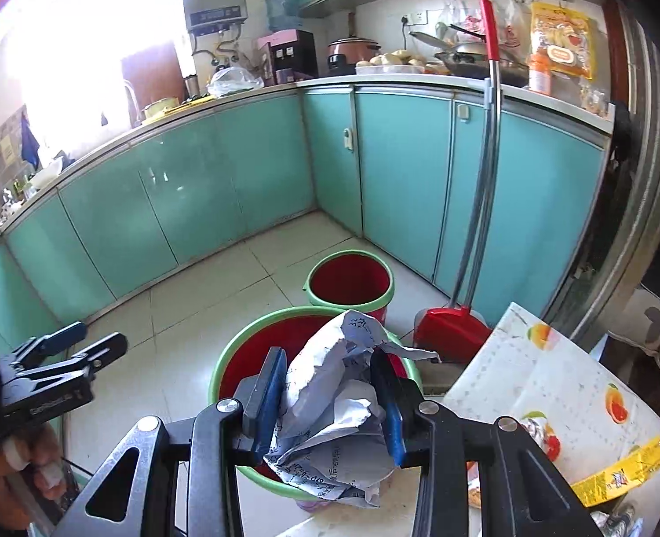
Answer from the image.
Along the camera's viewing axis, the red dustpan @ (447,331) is 698 mm out.
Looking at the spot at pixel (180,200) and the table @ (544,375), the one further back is the spot at pixel (180,200).
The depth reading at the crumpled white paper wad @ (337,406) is 92 mm.
